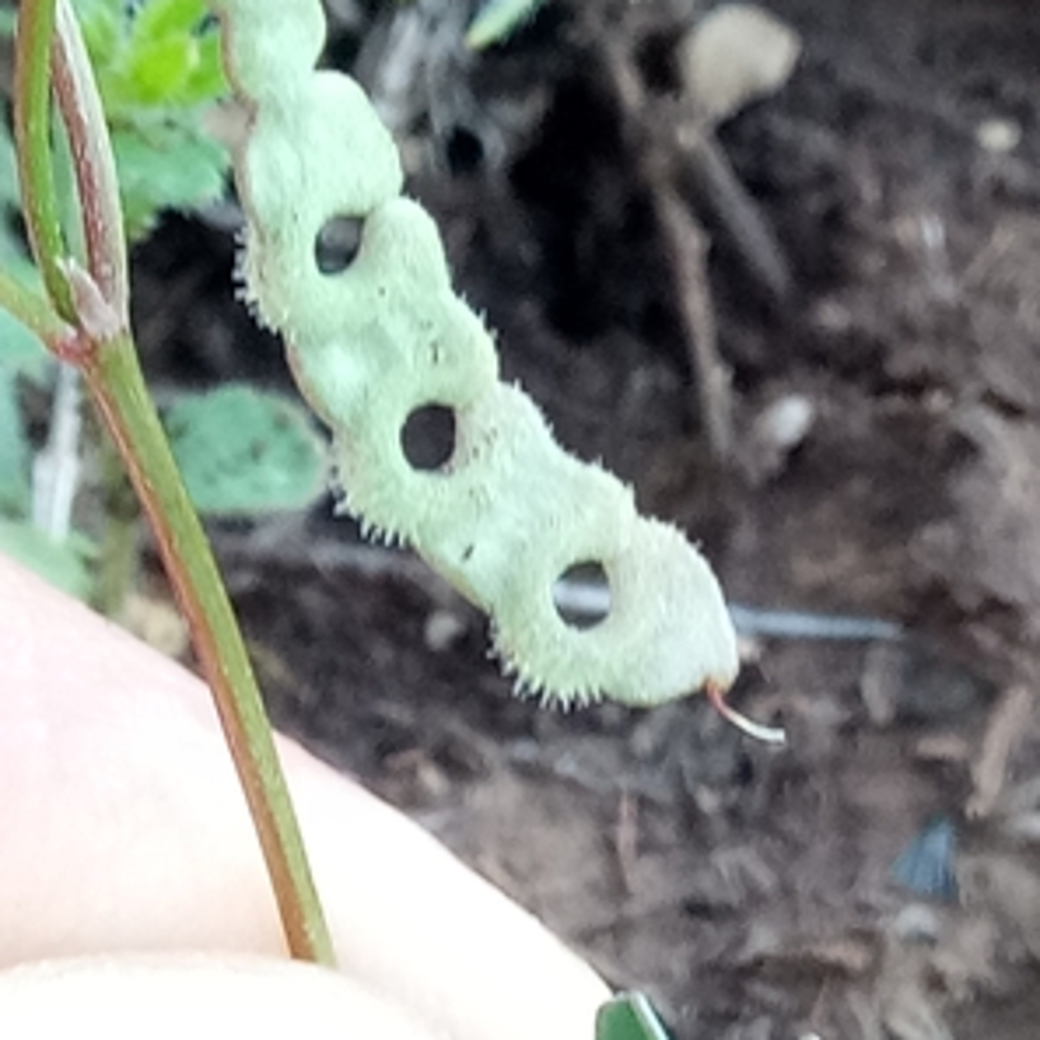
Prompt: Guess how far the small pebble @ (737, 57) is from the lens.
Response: Its depth is about 5.1in.

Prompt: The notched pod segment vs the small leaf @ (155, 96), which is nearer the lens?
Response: That's the notched pod segment.

